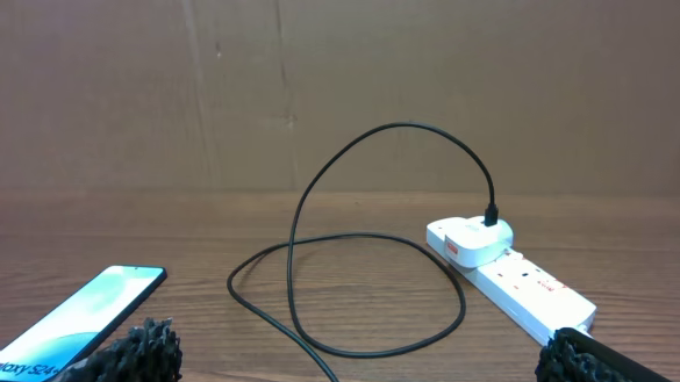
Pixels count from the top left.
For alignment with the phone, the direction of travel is left.
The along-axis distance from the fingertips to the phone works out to 0.186 metres.
